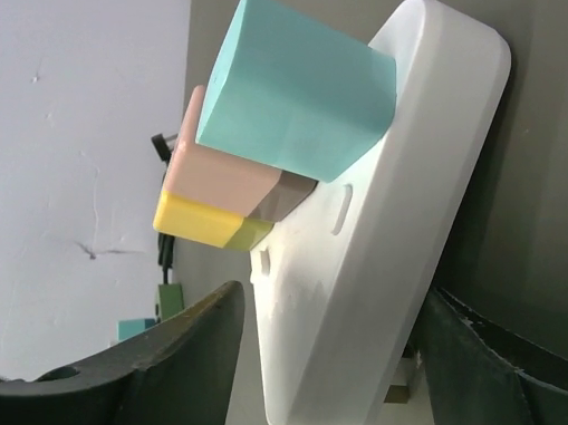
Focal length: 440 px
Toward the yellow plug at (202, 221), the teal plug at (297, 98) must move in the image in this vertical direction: down.
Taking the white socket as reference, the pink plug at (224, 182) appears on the left side in the photo.
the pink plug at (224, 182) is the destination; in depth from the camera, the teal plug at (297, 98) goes farther
